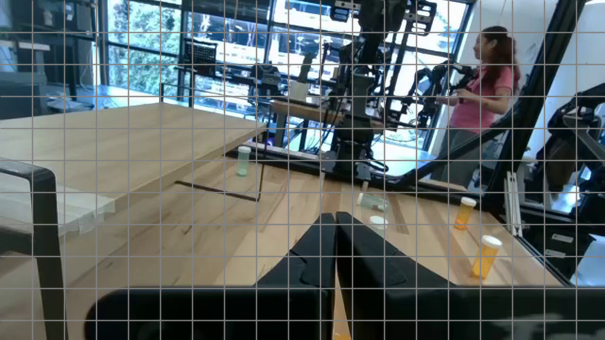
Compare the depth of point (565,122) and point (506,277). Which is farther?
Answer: Point (565,122)
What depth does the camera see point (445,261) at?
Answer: 489 mm
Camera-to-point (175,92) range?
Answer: 4168 mm
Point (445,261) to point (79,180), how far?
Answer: 491 mm
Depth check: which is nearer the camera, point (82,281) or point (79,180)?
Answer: Point (79,180)
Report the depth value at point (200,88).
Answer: 4064 mm
